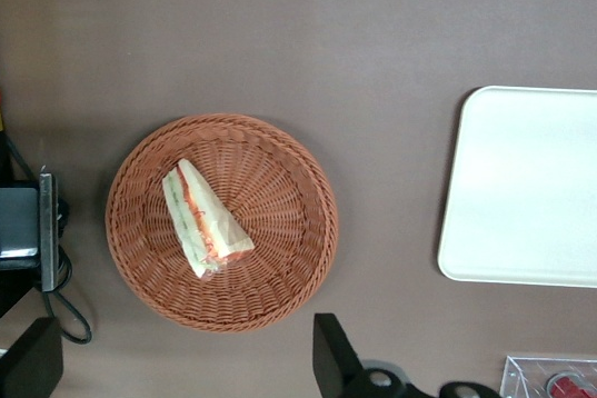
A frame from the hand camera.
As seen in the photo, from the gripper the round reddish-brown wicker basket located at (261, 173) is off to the right.
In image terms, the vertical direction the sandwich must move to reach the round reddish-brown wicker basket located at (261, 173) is up.
